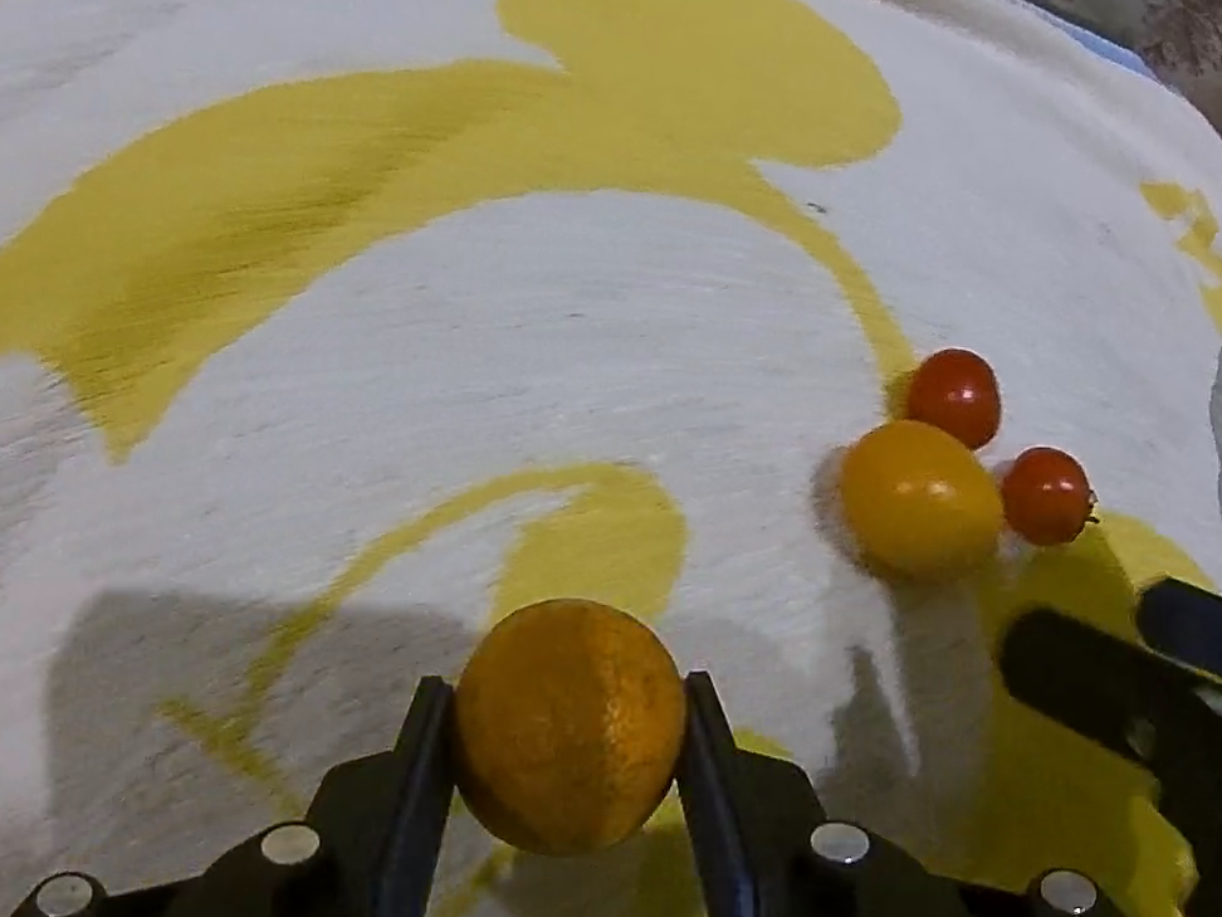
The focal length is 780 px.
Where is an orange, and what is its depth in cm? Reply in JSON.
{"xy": [568, 705], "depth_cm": 10.2}
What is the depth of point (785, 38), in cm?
25.7
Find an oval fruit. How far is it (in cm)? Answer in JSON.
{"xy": [952, 393], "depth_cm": 18.1}
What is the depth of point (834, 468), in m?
0.190
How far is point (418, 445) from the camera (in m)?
0.173
